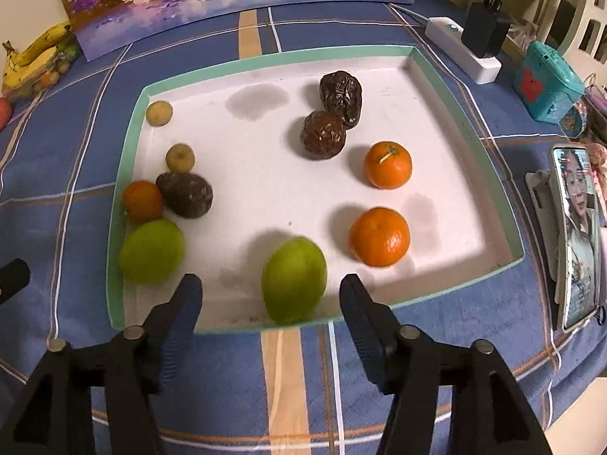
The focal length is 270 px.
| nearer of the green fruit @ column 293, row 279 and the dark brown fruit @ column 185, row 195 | The green fruit |
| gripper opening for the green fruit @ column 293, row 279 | 0.036 m |
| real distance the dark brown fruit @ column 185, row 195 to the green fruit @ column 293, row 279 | 0.091 m |
